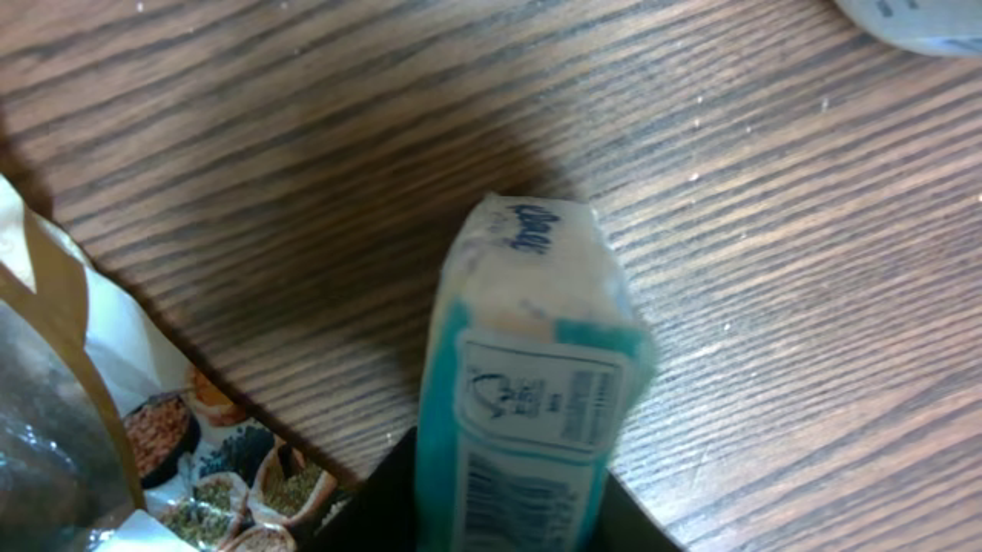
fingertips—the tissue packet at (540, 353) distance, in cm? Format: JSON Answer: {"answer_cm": 4.7}
